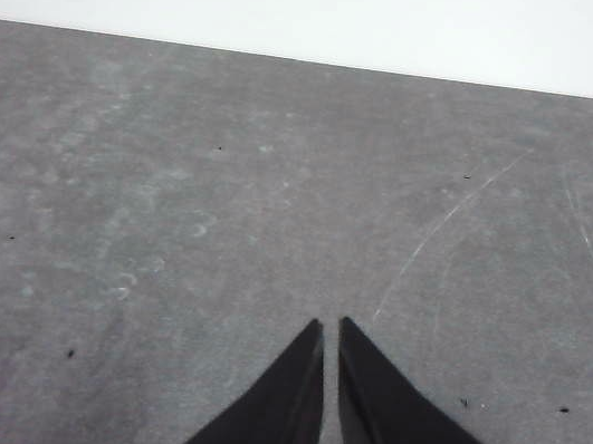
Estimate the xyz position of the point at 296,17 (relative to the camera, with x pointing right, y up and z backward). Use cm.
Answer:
(0.0, 26.3, -64.4)

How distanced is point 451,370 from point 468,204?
7.22 inches

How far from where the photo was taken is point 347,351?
10.2 centimetres

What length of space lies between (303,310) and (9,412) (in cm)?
14.8

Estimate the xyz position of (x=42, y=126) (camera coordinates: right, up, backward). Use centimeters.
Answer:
(-21.5, 8.2, -44.5)

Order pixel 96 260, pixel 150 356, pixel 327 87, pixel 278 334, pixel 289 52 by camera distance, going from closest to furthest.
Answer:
1. pixel 150 356
2. pixel 278 334
3. pixel 96 260
4. pixel 327 87
5. pixel 289 52

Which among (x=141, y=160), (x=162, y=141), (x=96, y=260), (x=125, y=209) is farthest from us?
(x=162, y=141)

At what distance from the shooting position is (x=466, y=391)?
260mm

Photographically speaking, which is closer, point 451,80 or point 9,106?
point 9,106

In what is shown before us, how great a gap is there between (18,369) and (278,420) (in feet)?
0.70

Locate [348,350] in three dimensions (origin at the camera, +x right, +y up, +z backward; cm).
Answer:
(1.1, -2.6, -10.3)

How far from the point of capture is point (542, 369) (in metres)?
0.28

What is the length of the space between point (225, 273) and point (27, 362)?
11.2 centimetres

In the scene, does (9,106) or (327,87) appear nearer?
(9,106)

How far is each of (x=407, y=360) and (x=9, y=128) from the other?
372 millimetres

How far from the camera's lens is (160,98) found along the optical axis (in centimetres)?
52.1

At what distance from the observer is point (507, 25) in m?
0.63

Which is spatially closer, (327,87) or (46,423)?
(46,423)

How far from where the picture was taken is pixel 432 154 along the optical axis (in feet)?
1.60

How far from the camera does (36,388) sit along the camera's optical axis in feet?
0.78

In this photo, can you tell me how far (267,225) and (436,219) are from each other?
5.30 inches

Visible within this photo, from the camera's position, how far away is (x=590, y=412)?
256 mm

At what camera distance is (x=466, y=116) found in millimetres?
582
